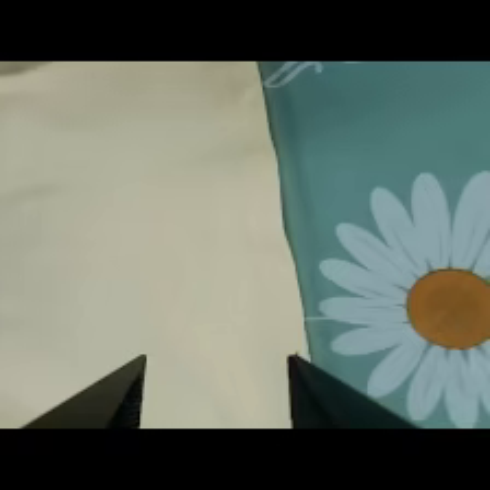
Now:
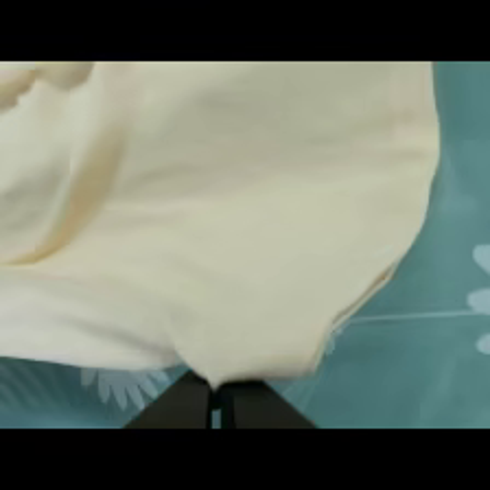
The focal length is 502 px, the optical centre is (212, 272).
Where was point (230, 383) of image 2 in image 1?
on the gripper
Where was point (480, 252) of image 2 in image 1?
[329, 269]
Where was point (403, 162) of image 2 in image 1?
[256, 190]
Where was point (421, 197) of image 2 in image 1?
[275, 222]
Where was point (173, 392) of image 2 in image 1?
on the gripper
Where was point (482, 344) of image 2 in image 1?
[339, 349]
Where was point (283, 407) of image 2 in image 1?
on the gripper
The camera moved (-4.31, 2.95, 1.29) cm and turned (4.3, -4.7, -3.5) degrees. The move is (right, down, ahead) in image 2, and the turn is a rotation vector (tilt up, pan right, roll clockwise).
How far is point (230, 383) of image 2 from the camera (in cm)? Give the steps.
In image 1: it moves with the camera, so can't triangulate
Depth by eye ≈ 16.5 cm
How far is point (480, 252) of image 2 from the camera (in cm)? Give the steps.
In image 1: (329, 269)
Lens distortion: small
Corrected for the turn = (329, 269) rotated by (-4.3, 4.7, 3.5) degrees = (373, 316)
Disparity in x = 373 - 480 = -107 px
Pixels from centre = 373 - 212 = 161 px
Depth = (focal length × move right - pixels from centre × move ahead) / disparity = (502 × (-4.31) - 161 × 1.29) / (-107) = (-2163.62 - 207.69) / (-107) = -2371.31 / (-107) = 22.2 cm
